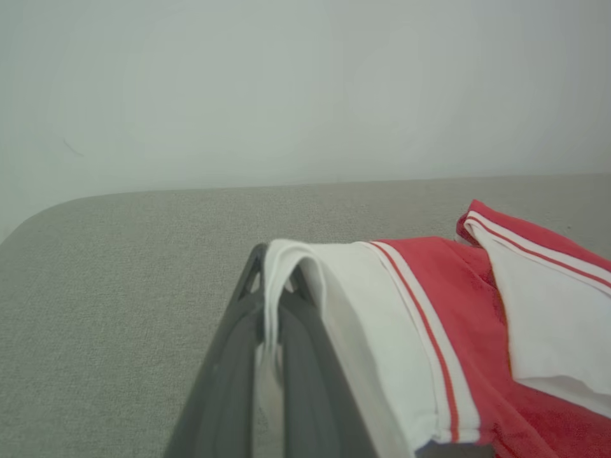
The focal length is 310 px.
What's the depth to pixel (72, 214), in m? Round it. Roughly 0.34 m.
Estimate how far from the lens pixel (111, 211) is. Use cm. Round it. Roughly 35 cm.
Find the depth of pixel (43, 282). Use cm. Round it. Roughly 25 cm.
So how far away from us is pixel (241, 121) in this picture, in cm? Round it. Roughly 47 cm.
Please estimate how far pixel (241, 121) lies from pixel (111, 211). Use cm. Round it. Roughly 24 cm.
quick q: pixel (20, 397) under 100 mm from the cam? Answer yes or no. No.
